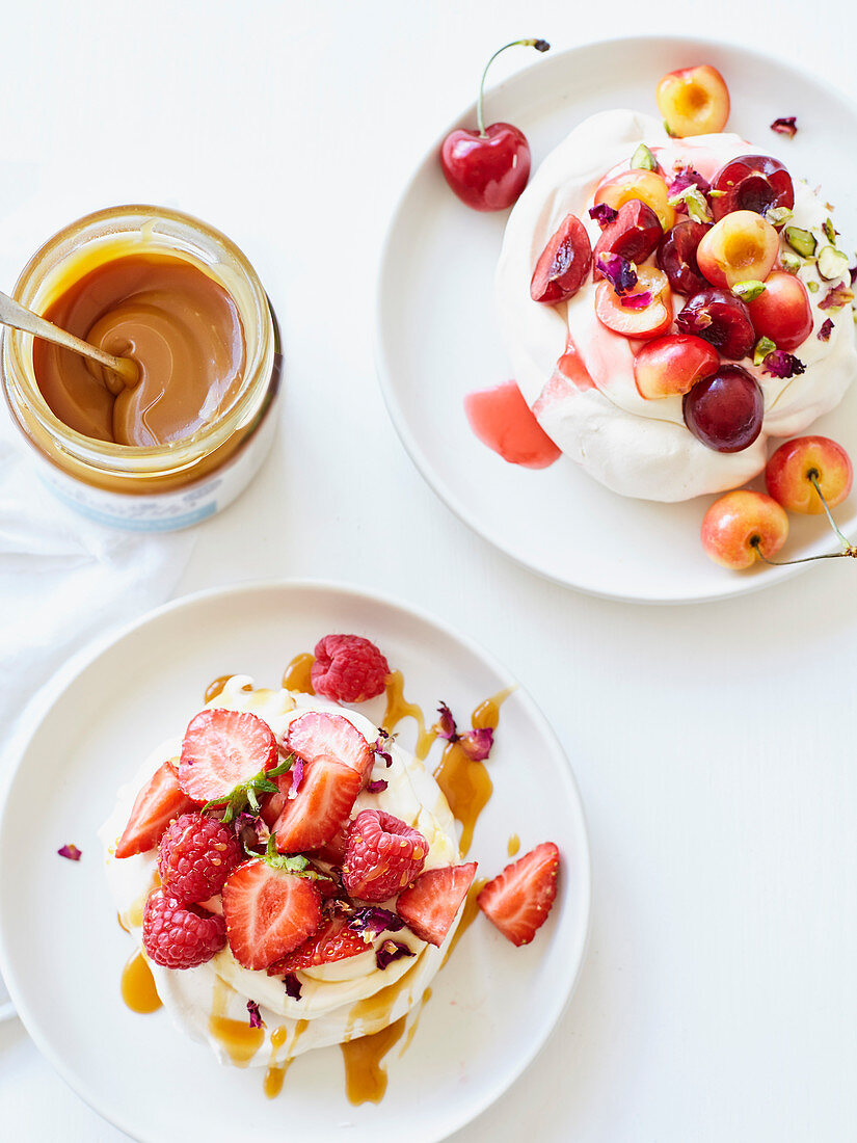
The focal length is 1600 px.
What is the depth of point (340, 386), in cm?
50.1
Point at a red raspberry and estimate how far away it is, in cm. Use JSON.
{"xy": [380, 856], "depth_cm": 42.2}
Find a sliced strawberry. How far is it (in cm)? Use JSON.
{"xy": [267, 912], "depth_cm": 42.4}
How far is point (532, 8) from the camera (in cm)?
51.2
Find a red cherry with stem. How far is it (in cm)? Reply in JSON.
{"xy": [488, 155], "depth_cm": 48.1}
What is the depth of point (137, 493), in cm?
44.0
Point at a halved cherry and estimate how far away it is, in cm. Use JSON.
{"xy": [562, 263], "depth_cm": 46.9}
